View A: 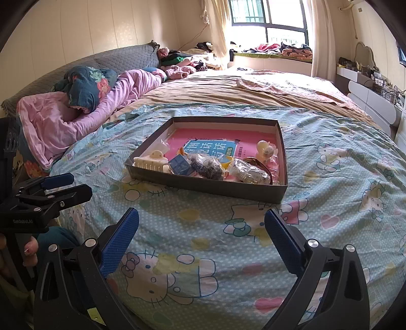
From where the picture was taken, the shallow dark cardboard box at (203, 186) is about 0.245 metres away.
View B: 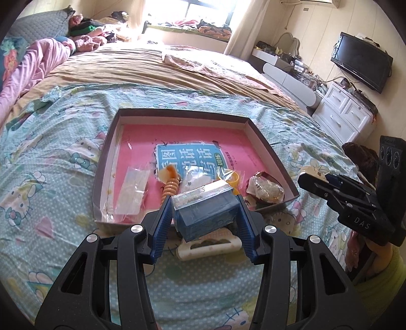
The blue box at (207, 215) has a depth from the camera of 0.093 metres.
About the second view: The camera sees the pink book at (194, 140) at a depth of 0.308 metres.
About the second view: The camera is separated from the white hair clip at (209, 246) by 0.156 metres.
